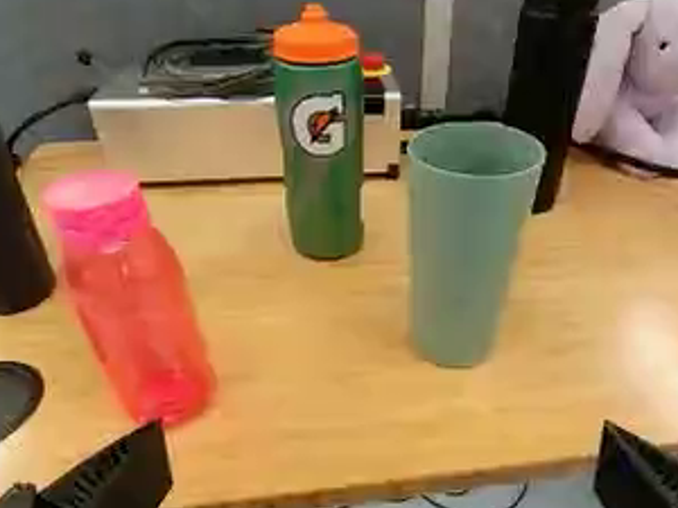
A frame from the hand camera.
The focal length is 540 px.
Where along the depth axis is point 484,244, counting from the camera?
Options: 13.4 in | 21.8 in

13.4 in

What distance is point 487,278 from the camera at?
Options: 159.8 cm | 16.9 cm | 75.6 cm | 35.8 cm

35.8 cm

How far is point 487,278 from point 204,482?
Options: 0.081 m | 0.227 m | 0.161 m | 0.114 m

0.227 m

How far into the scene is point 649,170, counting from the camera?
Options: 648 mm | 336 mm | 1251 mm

648 mm

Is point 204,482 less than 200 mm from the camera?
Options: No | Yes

No

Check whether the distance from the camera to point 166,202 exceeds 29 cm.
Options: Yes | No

Yes

